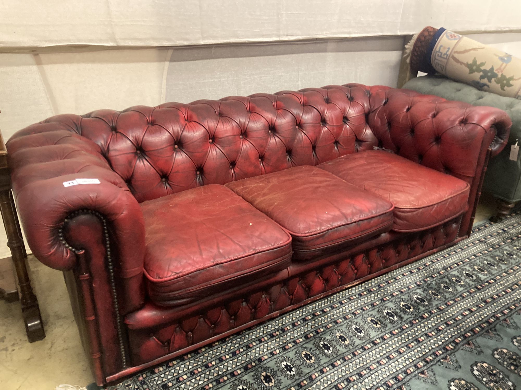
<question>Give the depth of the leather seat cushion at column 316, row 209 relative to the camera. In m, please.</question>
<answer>2.067 m</answer>
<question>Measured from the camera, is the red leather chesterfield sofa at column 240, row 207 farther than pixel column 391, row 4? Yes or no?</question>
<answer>No</answer>
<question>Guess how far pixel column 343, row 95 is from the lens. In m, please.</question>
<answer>2.692 m</answer>
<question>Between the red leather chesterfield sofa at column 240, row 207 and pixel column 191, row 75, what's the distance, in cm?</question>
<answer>77.8 cm</answer>
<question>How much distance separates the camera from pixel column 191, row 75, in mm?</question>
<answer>2528 mm</answer>
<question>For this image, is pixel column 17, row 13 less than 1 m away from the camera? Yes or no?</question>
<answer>No</answer>
